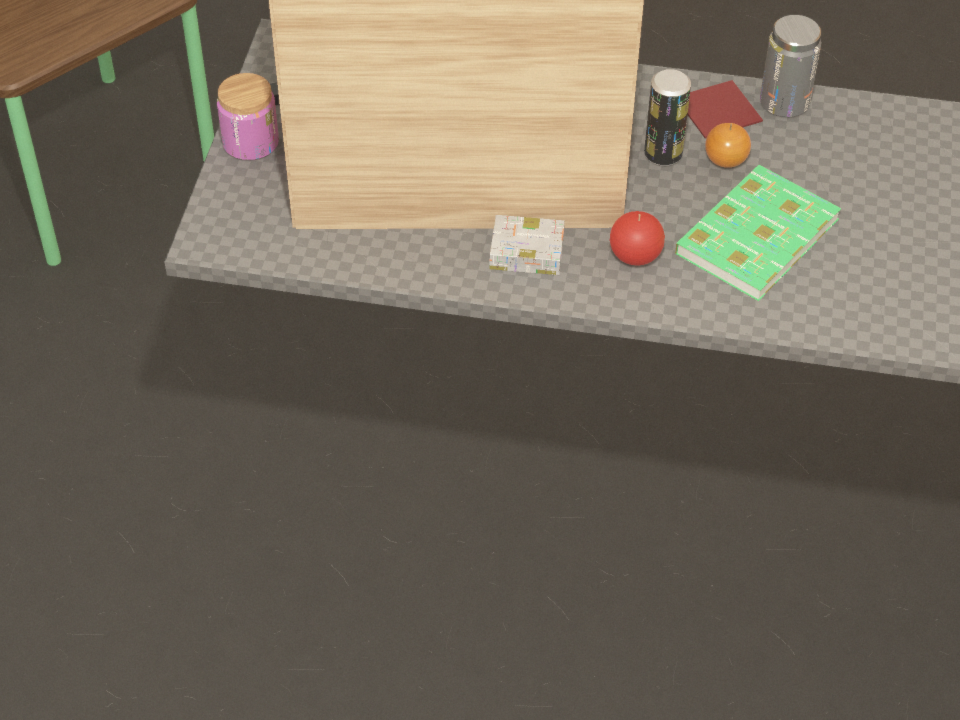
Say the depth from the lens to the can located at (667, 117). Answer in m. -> 2.43 m
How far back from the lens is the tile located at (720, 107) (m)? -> 2.57 m
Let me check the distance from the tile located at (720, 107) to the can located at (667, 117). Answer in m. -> 0.17 m
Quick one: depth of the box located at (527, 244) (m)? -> 2.36 m
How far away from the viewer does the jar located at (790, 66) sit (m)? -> 2.49 m
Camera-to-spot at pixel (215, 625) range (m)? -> 3.03 m
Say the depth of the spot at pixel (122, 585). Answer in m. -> 3.08 m
